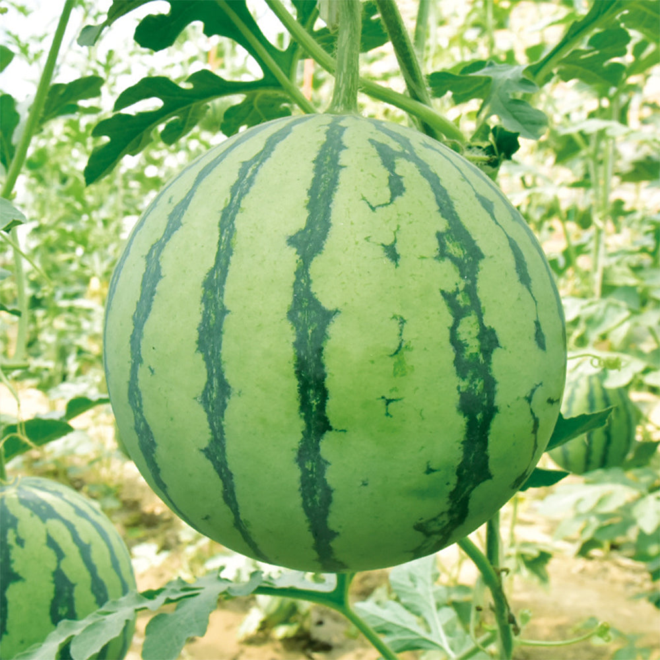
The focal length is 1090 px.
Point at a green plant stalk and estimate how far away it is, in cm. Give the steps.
Position in the image: (575, 640)
Edge pixels: (521, 645), (608, 630)
Span in pixels = √((608 − 521)² + (645 − 630)²) = 88 px
Real span ≈ 4.9 cm
Depth = focal length × real span / span in pixels = 1090 × 4.9 / 88 = 60.7 cm
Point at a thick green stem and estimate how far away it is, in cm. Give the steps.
Position in the image: (493, 540)
Edge pixels: (493, 516), (494, 567)
Span in pixels = √((494 − 493)² + (567 − 516)²) = 51 px
Real span ≈ 2.5 cm
Depth = focal length × real span / span in pixels = 1090 × 2.5 / 51 = 53.4 cm
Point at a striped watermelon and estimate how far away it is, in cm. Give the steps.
Position in the image: (335, 346)
Edge pixels: (131, 240), (540, 451)
Span in pixels = √((540 − 131)² + (451 − 240)²) = 460 px
Real span ≈ 17.2 cm
Depth = focal length × real span / span in pixels = 1090 × 17.2 / 460 = 40.8 cm
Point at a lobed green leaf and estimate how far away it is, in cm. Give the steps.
Position in the image: (577, 426)
Edge pixels: (546, 448), (612, 409)
Span in pixels = √((612 − 546)² + (448 − 409)²) = 77 px
Real span ≈ 3.5 cm
Depth = focal length × real span / span in pixels = 1090 × 3.5 / 77 = 49.5 cm
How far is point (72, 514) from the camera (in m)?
0.616
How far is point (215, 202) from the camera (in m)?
0.422
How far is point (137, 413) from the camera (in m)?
0.424
